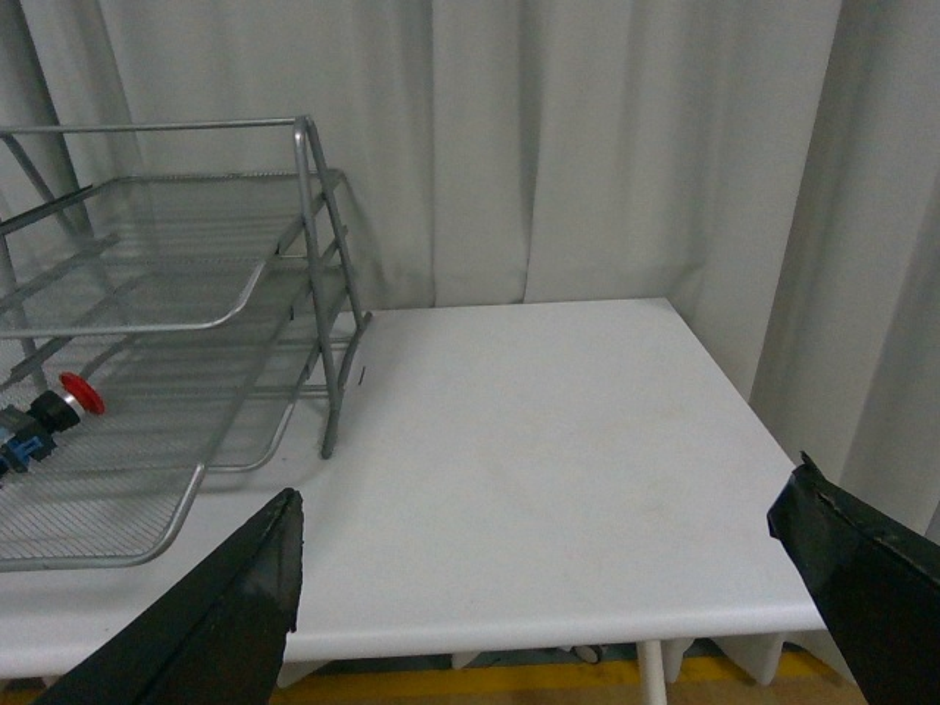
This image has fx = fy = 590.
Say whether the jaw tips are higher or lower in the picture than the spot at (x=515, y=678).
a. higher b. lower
a.
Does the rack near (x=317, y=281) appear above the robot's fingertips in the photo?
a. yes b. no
a.
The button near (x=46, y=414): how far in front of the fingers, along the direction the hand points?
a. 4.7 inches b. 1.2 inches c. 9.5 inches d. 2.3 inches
c.
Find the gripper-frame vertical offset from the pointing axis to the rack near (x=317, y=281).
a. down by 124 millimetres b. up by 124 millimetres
a.
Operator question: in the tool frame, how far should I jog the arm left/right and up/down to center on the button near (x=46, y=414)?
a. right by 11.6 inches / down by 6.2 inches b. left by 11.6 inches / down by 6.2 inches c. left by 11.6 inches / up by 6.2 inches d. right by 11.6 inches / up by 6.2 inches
b.
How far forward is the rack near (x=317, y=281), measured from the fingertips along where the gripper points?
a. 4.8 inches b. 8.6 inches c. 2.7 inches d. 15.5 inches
d.
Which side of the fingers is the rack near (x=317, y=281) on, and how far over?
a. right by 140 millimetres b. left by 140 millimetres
b.
